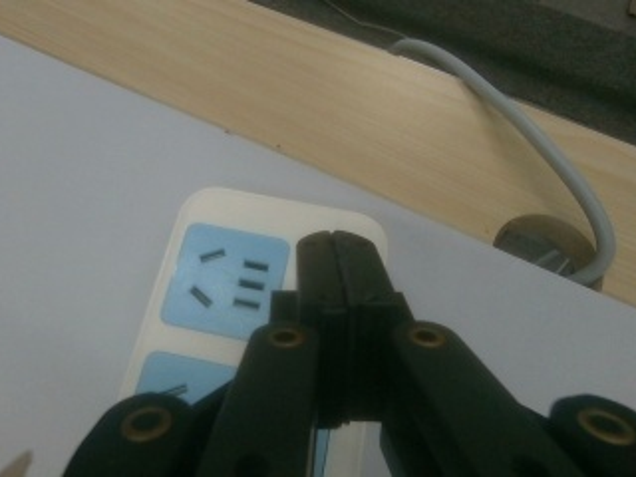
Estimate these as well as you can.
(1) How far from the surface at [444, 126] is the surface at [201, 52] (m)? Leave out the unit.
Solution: 0.138
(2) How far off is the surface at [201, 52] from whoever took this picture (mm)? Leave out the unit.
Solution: 237
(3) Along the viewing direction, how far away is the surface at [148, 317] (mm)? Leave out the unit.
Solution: 128
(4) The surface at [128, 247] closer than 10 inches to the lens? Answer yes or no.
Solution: Yes
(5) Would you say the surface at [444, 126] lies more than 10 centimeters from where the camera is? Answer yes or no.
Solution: Yes
